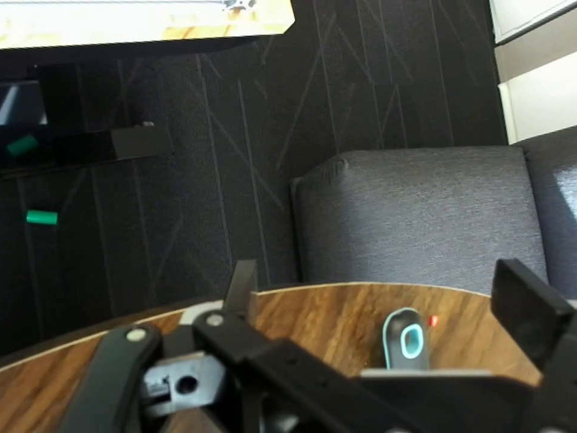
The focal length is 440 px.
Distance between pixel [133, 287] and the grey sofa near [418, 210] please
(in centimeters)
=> 73.4
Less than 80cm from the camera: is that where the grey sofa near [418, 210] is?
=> no
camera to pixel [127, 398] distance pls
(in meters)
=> 0.088
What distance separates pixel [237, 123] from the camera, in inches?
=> 49.5
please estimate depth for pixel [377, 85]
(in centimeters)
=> 148.1
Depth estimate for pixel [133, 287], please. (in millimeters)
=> 1115
